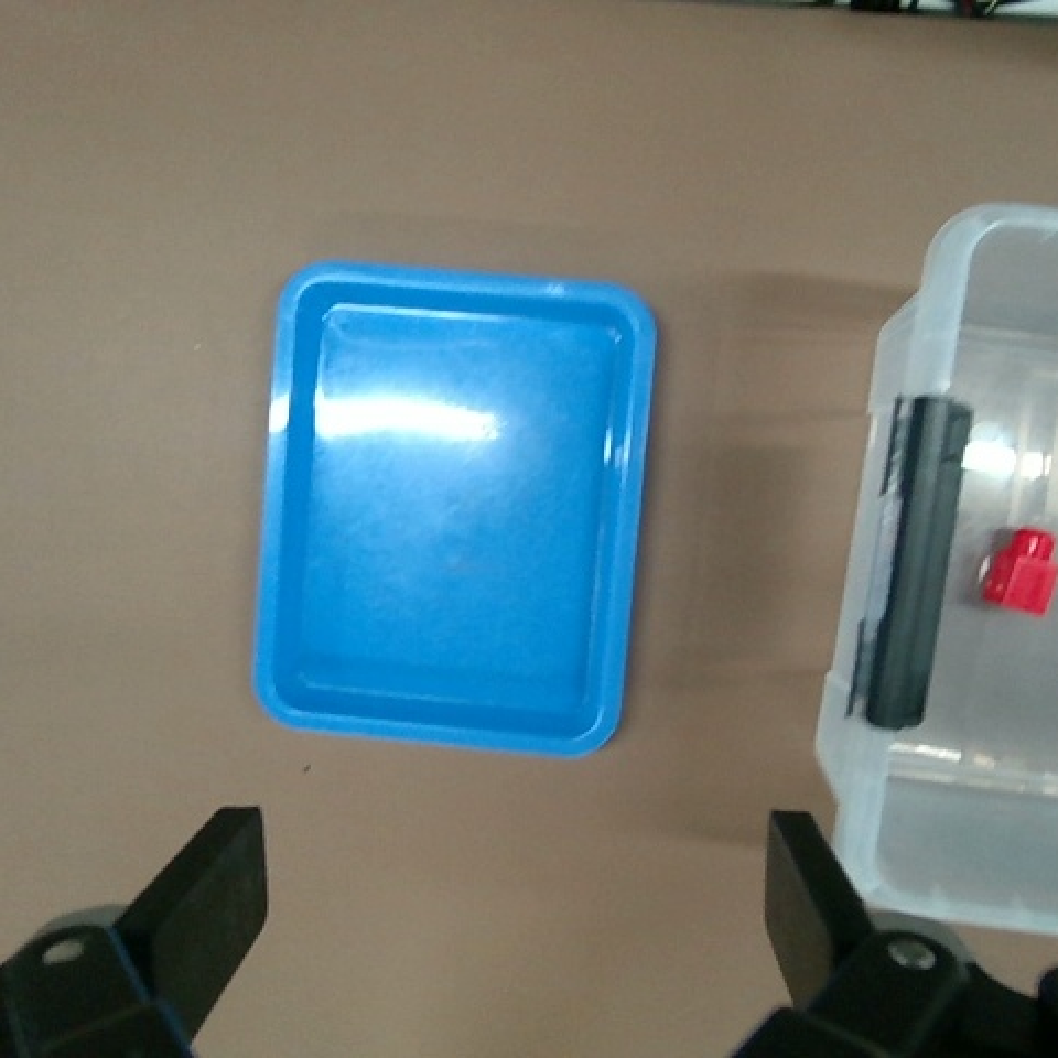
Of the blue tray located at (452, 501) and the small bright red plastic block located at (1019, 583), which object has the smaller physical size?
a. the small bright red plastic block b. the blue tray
a
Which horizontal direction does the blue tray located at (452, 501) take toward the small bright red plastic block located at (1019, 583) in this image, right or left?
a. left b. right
b
